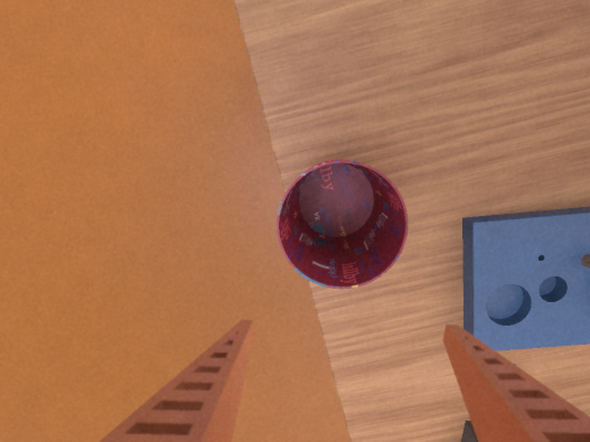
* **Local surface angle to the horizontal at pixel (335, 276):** 90 deg
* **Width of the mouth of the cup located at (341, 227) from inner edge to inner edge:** 8 centimeters
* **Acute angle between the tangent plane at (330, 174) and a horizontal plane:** 0 deg
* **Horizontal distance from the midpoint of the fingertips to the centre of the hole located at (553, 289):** 21 centimeters
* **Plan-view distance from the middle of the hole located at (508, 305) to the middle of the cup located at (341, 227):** 19 centimeters
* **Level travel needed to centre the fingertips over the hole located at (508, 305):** 18 centimeters
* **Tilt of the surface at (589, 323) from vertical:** 90 deg
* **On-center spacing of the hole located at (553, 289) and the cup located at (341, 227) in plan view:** 21 centimeters
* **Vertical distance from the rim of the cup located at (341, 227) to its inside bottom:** 12 centimeters
